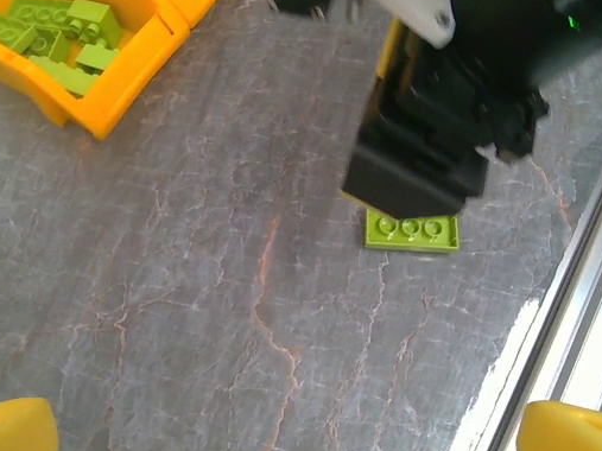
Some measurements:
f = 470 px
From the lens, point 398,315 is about 32.2 cm away.
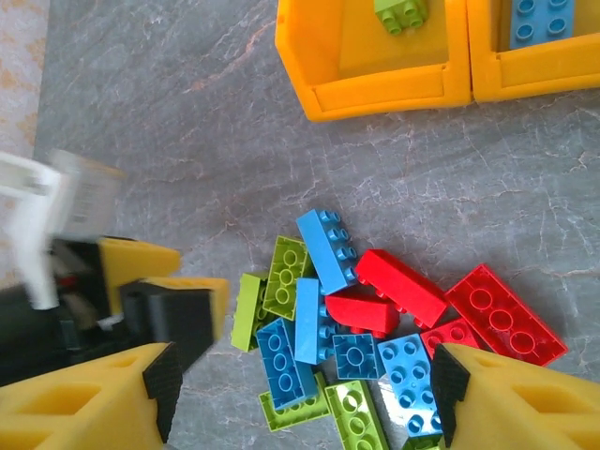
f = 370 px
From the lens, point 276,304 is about 31.2 cm away.
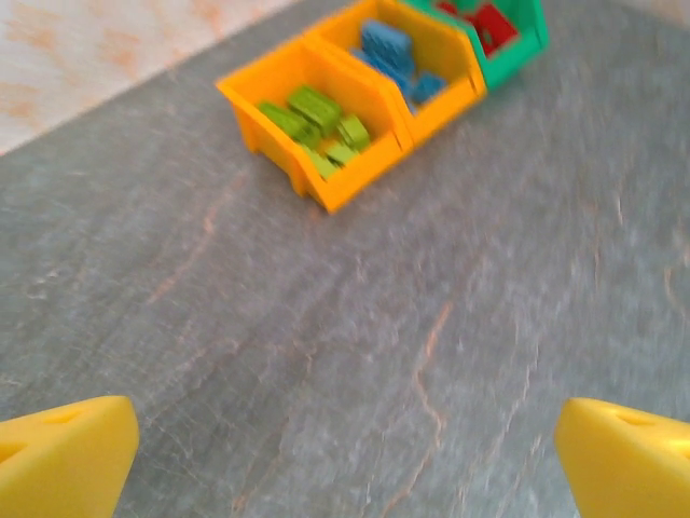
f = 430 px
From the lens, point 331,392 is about 35.7 cm away.
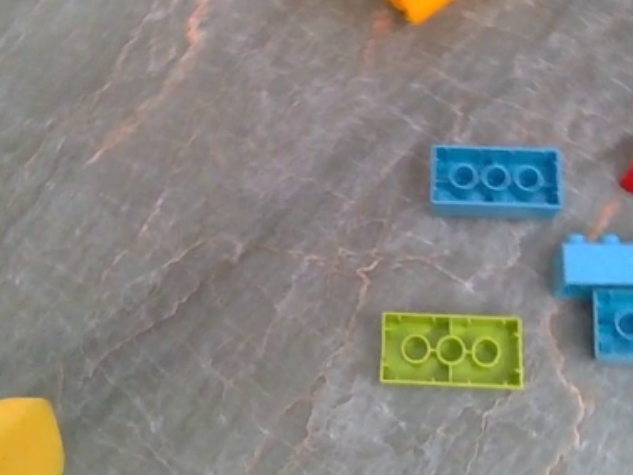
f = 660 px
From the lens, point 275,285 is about 34.4 cm away.
